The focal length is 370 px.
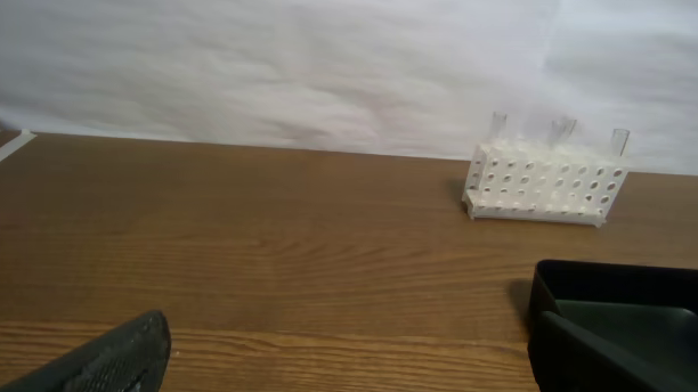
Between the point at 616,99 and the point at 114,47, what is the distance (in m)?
0.797

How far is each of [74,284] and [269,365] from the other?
8.09 inches

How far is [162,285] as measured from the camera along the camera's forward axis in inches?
13.43

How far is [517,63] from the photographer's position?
1.859 ft

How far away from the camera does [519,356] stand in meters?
0.299

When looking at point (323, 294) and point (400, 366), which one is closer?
point (400, 366)

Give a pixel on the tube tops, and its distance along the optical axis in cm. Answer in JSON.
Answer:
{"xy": [500, 122], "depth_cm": 61.0}

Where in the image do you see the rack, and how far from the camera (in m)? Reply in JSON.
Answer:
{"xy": [544, 188], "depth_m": 0.461}

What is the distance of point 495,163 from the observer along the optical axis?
44.6 centimetres

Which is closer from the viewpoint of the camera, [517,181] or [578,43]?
[517,181]

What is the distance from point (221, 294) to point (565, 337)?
308 mm

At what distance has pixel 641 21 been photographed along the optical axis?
53.7 cm

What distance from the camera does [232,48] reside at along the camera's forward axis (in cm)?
56.3

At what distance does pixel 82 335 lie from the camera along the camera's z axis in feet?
0.947

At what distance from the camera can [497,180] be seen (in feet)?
1.498

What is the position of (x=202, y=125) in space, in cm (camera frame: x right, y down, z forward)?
(-24.9, -11.9, 62.5)

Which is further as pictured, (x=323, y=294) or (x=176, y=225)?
(x=176, y=225)

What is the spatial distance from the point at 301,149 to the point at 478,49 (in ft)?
1.056

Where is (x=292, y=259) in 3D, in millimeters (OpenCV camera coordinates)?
(-59, 66, 386)
